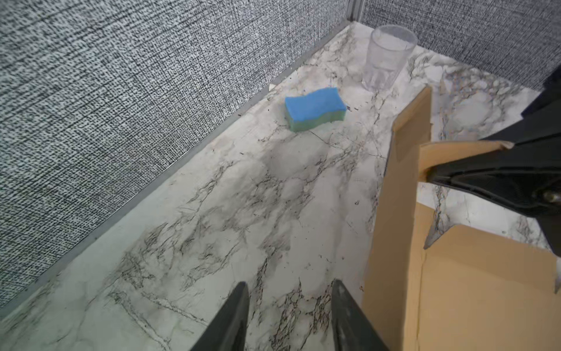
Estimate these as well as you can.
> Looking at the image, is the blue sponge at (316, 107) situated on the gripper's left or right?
right
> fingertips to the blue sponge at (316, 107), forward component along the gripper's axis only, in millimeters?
330
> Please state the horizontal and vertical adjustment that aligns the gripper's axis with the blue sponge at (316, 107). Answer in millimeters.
right: 57, up: 36
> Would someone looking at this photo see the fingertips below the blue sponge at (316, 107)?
yes
